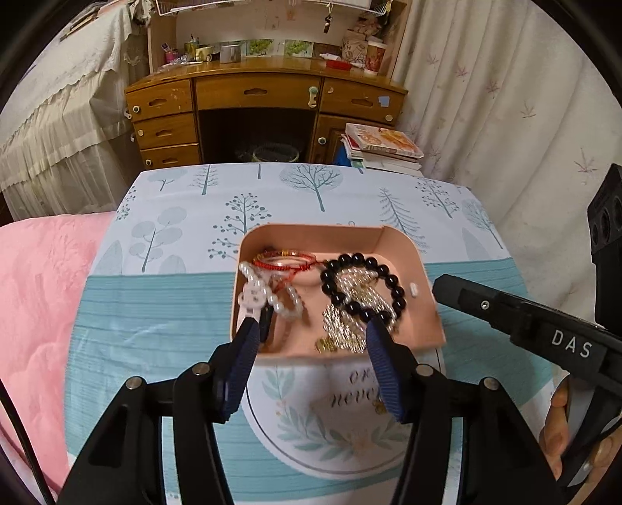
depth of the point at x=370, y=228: 24.3 cm.
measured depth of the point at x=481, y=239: 33.6 cm.
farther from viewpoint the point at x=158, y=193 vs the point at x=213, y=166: The point at x=213, y=166.
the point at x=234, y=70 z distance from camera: 63.7 cm.
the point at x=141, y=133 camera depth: 76.4 cm.
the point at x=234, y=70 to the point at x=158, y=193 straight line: 69.5 cm.
